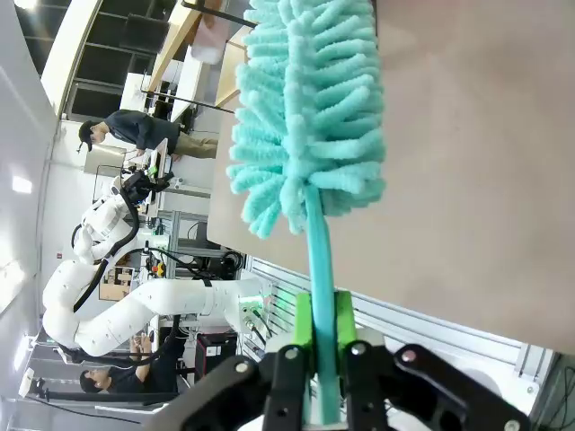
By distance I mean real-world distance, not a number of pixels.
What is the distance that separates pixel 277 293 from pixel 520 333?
0.766m

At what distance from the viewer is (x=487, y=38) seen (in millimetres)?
345

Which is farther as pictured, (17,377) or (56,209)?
(56,209)

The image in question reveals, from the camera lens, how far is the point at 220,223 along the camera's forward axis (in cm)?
108.5

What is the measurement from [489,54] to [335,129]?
1.249 feet

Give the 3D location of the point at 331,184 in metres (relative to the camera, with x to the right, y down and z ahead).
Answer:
(0.023, -0.018, 0.145)

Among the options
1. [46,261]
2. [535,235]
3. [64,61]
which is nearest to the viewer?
[535,235]

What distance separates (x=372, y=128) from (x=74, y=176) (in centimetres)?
573.4

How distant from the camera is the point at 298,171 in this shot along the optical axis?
146 millimetres

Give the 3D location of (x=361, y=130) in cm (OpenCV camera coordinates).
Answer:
(3.8, -4.4, 14.7)

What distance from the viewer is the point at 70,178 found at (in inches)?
181.68

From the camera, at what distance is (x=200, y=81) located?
1.710 metres

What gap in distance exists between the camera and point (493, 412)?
0.064m

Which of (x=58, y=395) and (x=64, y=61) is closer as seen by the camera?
(x=58, y=395)

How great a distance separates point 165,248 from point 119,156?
12.096 feet

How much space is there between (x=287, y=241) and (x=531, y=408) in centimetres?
59.7

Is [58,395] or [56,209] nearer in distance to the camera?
[58,395]

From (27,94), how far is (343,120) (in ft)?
14.984

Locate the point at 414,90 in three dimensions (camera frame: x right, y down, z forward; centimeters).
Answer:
(21.4, -21.6, 46.6)

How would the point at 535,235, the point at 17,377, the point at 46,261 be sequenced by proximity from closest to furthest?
1. the point at 535,235
2. the point at 17,377
3. the point at 46,261

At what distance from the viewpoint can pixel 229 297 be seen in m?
1.006

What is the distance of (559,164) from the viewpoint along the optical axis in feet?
0.889

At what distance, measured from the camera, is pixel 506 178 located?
0.335m
